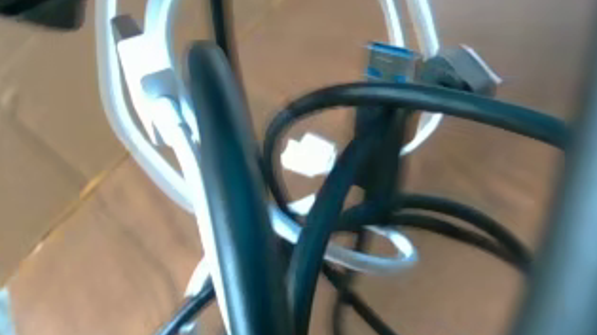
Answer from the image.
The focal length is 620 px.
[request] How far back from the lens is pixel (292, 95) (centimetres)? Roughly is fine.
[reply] 75 centimetres
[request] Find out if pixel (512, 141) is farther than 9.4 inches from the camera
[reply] yes
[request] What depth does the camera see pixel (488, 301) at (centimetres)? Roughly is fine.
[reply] 41 centimetres
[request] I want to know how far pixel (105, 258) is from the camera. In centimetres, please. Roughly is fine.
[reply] 77 centimetres
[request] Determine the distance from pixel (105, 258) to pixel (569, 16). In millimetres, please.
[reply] 581 millimetres
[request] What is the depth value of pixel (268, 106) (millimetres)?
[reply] 766 millimetres
